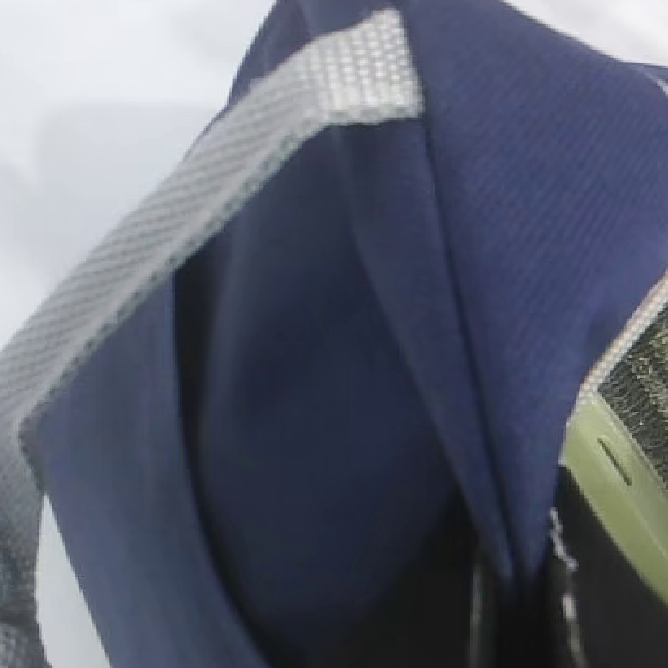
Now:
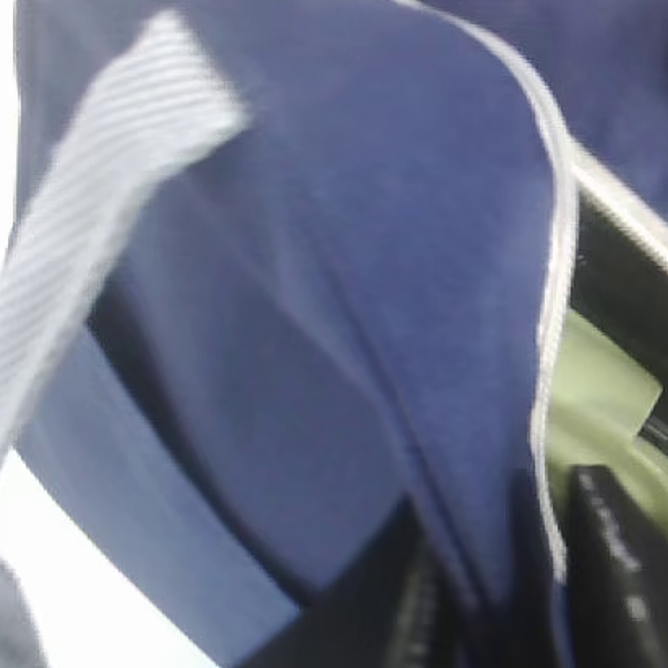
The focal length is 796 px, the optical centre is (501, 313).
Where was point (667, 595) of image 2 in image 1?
on the gripper
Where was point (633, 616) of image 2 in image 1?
on the gripper
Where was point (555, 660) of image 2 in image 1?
on the gripper
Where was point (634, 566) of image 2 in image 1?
on the gripper
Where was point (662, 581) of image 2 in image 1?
on the gripper
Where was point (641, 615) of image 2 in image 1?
on the gripper
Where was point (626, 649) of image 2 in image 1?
on the gripper
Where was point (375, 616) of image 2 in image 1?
on the gripper
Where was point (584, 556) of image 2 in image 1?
on the gripper
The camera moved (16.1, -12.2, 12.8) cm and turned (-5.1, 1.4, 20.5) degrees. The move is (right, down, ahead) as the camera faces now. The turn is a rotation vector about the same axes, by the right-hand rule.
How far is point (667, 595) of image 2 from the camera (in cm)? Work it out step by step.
In image 1: it moves with the camera, so can't triangulate
Depth ≈ 8.1 cm
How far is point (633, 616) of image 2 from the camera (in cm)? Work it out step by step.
In image 1: it moves with the camera, so can't triangulate
Depth ≈ 7.7 cm
